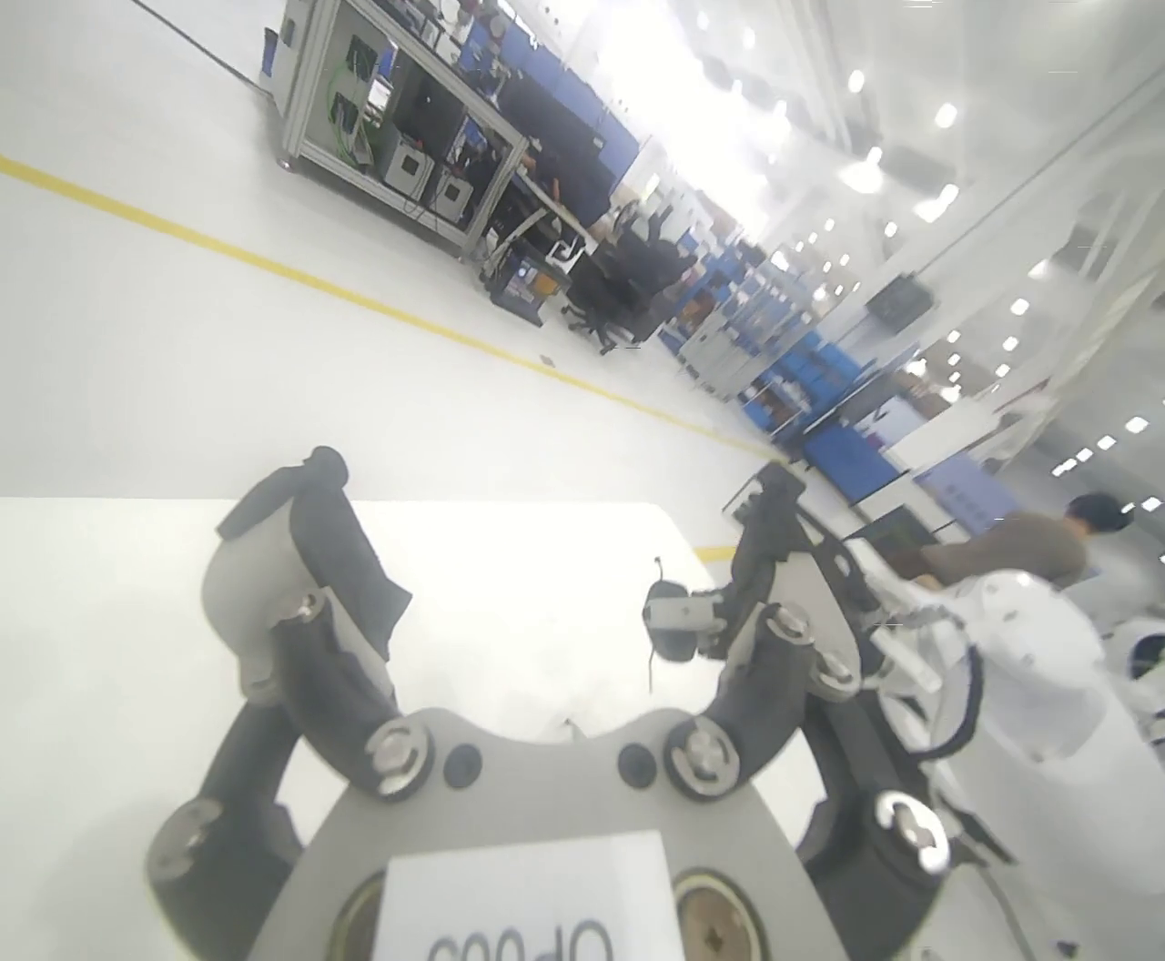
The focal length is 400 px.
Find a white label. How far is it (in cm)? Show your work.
Position in the image: (520, 896)
Opposite edges: (379, 895), (673, 895)
Apparent size = 673 − 379 = 294 px
True size ≈ 3.4 cm
Depth = focal length × true size / apparent size = 400 × 3.4 / 294 = 4.6 cm
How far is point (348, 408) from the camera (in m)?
1.458
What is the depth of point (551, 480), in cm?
194.6
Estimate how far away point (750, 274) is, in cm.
573.8
